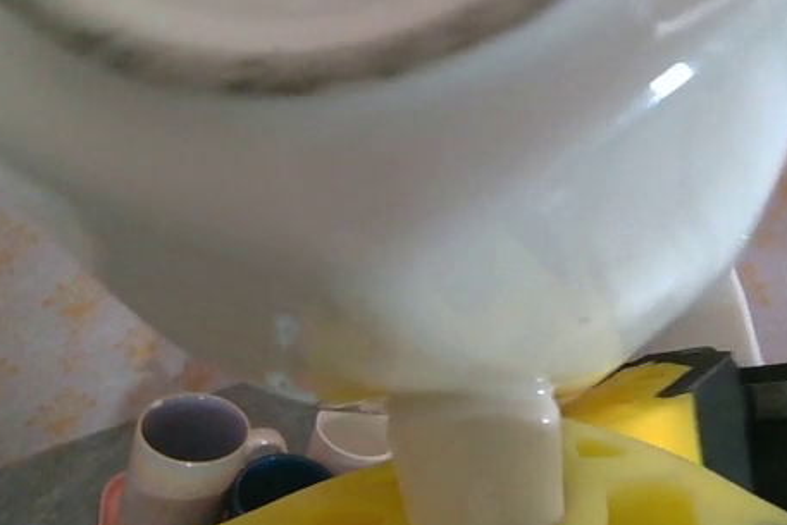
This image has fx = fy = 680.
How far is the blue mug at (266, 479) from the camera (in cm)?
56.3
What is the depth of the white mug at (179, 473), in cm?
54.5
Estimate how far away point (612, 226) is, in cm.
6.3
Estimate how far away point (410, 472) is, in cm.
6.8
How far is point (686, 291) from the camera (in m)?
0.07
